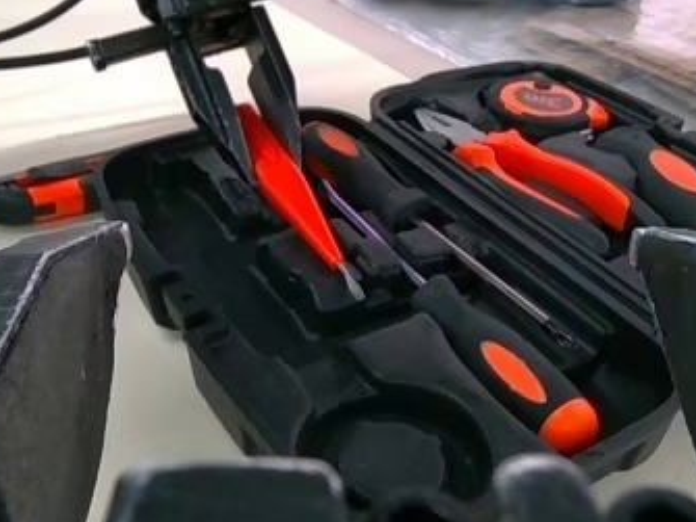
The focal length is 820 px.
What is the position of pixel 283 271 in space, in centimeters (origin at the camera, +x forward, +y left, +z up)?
(32.1, 2.5, -0.4)

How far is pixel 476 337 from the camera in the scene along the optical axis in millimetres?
287

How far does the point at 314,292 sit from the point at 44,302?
237 millimetres

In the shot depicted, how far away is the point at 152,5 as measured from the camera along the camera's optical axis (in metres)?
0.337

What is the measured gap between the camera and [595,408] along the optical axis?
278mm

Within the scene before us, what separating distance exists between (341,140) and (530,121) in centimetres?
10.7

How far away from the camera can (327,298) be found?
0.308 metres

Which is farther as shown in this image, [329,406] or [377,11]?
[377,11]

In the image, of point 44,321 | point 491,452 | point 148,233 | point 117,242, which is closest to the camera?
point 44,321

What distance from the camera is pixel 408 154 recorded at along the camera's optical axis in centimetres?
38.6

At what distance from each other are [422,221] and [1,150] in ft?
0.762

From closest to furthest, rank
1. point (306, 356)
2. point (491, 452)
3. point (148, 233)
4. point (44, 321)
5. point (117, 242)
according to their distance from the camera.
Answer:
point (44, 321) → point (117, 242) → point (491, 452) → point (306, 356) → point (148, 233)

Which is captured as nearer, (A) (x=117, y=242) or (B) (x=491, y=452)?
(A) (x=117, y=242)

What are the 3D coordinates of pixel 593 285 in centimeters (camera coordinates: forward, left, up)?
(30.9, -9.2, -0.9)

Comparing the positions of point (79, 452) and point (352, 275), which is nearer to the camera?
point (79, 452)

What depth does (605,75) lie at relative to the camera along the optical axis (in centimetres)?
54.2

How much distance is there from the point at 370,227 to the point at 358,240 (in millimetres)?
11

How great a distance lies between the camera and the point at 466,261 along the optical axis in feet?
1.083

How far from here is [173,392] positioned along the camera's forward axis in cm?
29.2

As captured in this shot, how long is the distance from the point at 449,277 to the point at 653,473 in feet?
0.332

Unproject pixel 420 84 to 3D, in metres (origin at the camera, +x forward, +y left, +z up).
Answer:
(0.458, -0.041, 0.099)

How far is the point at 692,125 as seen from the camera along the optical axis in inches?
19.44

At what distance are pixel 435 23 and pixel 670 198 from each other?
0.307 meters
